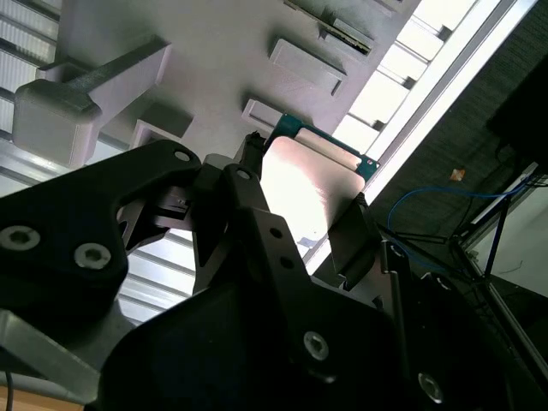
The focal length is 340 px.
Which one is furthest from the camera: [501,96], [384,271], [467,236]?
[467,236]

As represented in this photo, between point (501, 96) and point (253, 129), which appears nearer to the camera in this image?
point (253, 129)

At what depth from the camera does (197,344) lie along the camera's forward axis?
61 millimetres

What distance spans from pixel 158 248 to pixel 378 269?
29.7 cm

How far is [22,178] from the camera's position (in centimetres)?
31.9

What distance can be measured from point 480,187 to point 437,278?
1345 millimetres

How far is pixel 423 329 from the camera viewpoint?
0.273ft

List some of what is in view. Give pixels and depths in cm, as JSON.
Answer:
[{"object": "cpu", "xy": [318, 171], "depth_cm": 14.1}]

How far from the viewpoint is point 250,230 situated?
0.286 feet

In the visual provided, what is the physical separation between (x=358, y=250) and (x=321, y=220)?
1.00 inches

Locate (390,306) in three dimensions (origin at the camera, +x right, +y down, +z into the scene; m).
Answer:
(0.031, 0.027, 0.090)

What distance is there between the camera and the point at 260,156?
13.5 cm

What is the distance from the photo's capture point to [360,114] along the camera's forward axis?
0.277 meters

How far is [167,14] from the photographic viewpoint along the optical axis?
233 millimetres

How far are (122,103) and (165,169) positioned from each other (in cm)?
12.1

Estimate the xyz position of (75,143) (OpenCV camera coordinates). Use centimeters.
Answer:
(-8.2, -2.5, 13.9)

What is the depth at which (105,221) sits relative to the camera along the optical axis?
73mm

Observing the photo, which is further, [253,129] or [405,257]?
[253,129]
